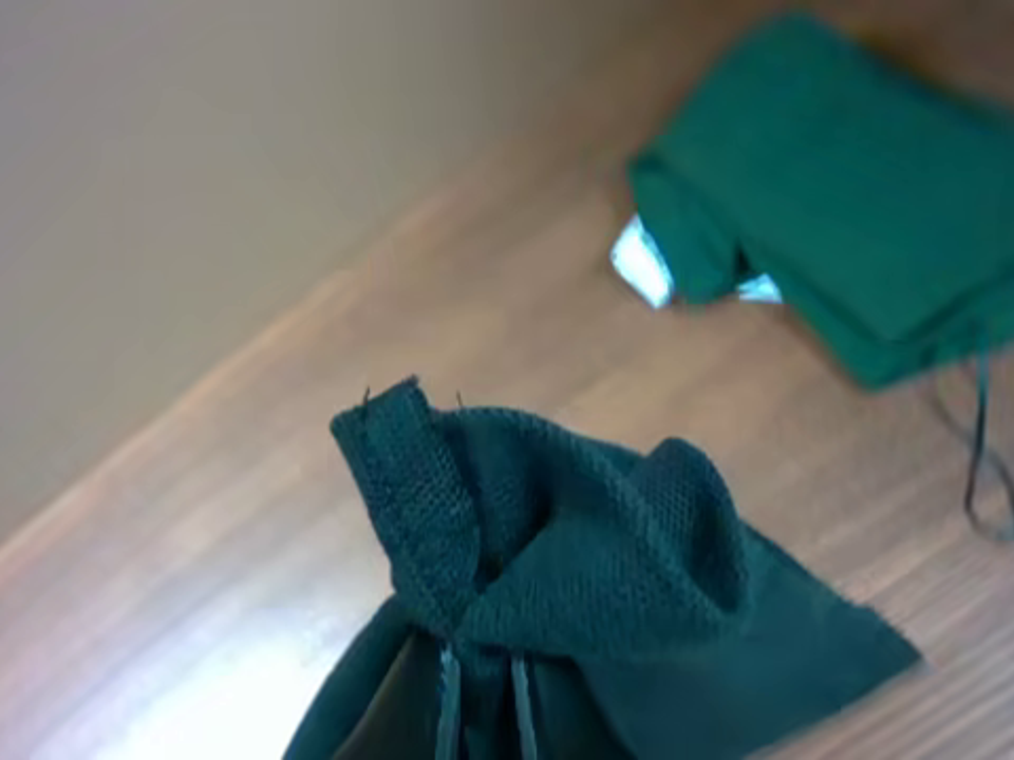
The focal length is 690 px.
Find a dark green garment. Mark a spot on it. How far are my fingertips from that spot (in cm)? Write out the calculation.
Where the fingertips would meet: pixel (494, 629), depth ~ 9.5 cm
Dark green garment: pixel (932, 222), depth ~ 42.5 cm
Forward = object depth - fingertip depth = 42.5 - 9.5 = 33.0 cm
Right of the fingertips ~ 27.4 cm
Down from the fingertips ~ -13.2 cm
Straight-line distance = sqrt(forward**2 + right**2 + down**2) = sqrt(33.0**2 + 27.4**2 + (-13.2)**2) = 44.9 cm
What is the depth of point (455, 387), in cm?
57.7
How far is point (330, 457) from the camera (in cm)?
60.1
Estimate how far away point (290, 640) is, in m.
0.543
